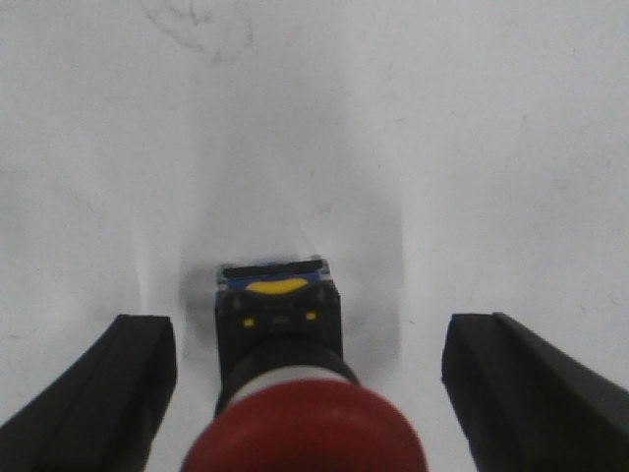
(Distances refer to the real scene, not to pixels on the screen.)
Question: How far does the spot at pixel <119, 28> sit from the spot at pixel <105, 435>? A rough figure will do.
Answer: 10 cm.

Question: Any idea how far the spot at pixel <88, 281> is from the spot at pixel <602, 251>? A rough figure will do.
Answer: 16 cm.

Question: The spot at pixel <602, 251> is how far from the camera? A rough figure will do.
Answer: 16 cm.

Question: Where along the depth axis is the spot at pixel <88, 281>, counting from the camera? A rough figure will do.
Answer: 14 cm.

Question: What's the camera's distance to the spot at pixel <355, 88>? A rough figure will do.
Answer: 14 cm.

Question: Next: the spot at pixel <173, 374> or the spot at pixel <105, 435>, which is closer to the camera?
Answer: The spot at pixel <105, 435>.

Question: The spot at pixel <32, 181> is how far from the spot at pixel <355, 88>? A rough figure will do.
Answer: 9 cm.

